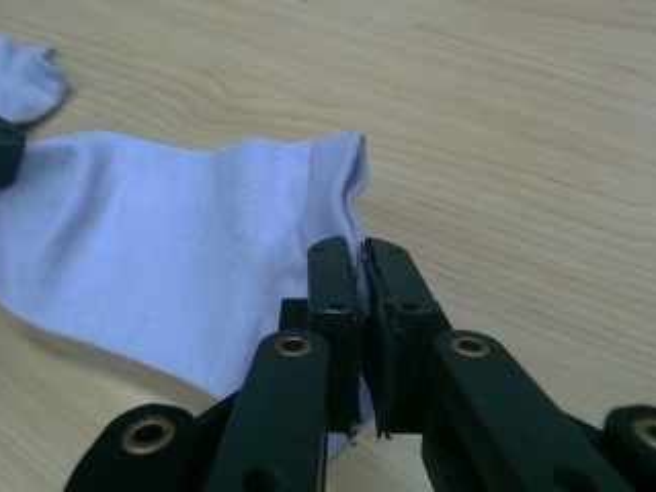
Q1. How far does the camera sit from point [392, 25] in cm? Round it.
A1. Point [392, 25] sits about 29 centimeters away.

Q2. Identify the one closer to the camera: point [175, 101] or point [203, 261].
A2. point [203, 261]

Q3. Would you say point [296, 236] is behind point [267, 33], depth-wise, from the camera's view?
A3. no

